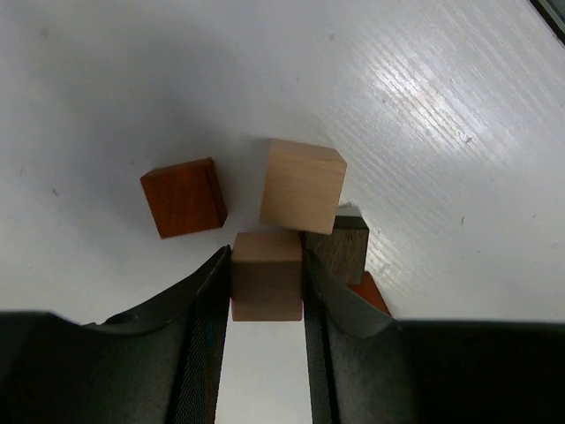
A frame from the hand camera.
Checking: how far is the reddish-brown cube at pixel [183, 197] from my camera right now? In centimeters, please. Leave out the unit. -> 14.8
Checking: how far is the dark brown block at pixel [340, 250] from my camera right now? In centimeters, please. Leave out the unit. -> 15.7
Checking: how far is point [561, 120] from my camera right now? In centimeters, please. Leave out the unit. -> 15.1
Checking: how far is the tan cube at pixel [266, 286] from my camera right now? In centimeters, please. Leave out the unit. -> 13.9
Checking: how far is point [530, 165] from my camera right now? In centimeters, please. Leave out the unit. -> 15.8
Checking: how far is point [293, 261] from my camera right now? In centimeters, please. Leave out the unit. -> 13.7
